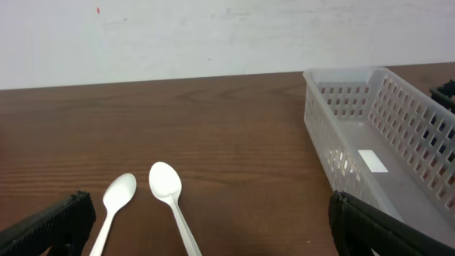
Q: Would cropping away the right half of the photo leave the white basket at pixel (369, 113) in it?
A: No
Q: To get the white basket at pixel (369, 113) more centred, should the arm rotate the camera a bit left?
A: No
